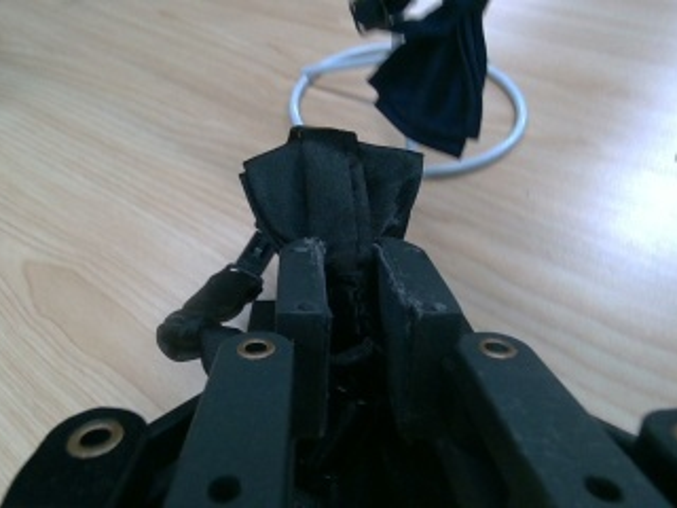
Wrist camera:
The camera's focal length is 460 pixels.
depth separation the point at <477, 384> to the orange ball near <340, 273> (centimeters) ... Not in this picture.
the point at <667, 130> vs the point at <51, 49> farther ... point at <51, 49>
